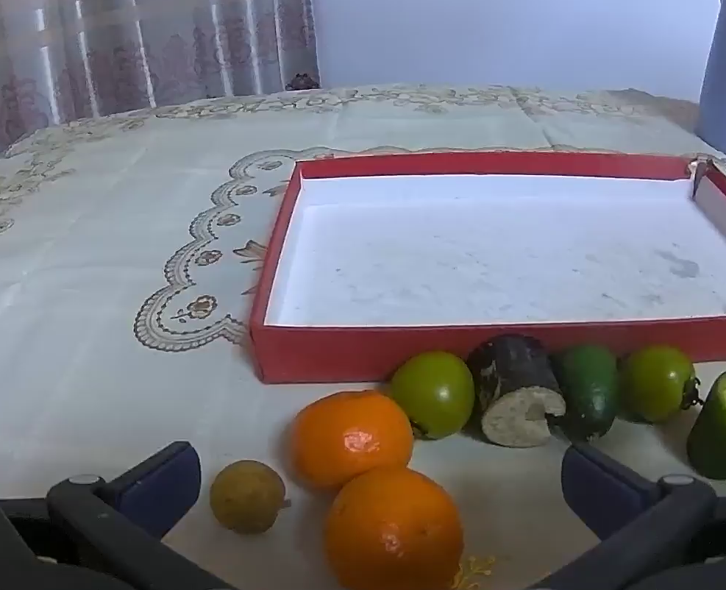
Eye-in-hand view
Question: Which one is closer up, point (202, 90) or point (674, 450)?
Answer: Point (674, 450)

Question: what's the real distance point (202, 90) to point (674, 450)
Answer: Approximately 112cm

Question: Compute the depth of point (582, 588) in camera coordinates.
Answer: Approximately 6cm

Question: From where this photo was taken, how far away is point (611, 331)?
Answer: Approximately 22cm

Question: Which is further into the scene, point (555, 70) or point (680, 314)?
Answer: Point (555, 70)

Question: Distance from point (611, 331) to point (680, 314)?
Answer: Approximately 9cm

Question: From the camera's point of view, is point (360, 98) more than 100cm away? Return a boolean.
Answer: False

